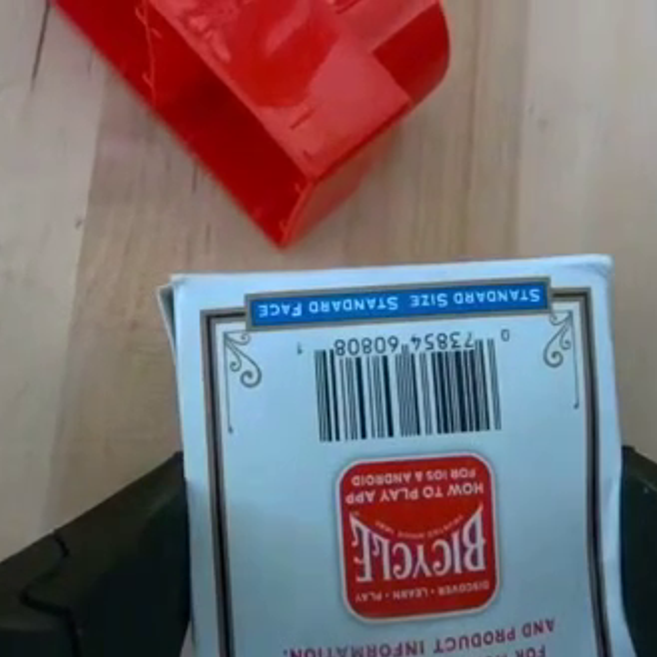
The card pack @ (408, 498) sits 2.5 centimetres from the gripper's fingertips.
